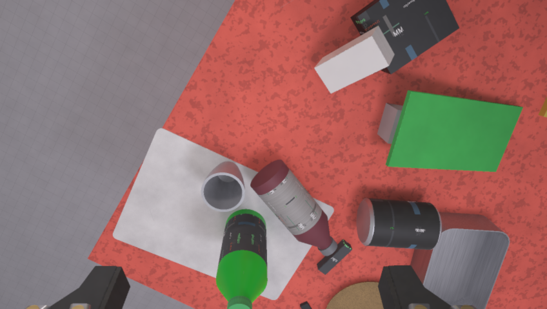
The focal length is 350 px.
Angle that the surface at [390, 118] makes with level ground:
90 deg
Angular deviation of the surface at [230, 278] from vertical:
29 deg
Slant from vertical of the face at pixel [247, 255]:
0 deg
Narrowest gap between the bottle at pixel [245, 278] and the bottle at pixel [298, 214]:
2.9 centimeters
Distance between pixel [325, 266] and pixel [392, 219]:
15.5 centimeters
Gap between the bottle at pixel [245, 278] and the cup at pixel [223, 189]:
3.9 centimeters
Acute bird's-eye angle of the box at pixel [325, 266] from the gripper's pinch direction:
49 deg
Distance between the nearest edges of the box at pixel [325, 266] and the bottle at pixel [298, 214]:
2.3 centimeters
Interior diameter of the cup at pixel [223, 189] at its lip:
5.3 centimeters
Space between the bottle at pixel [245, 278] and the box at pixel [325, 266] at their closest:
11.2 centimeters
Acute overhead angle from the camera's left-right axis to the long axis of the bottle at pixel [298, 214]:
53 deg
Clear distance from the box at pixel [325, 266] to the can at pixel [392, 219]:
3.0 centimeters
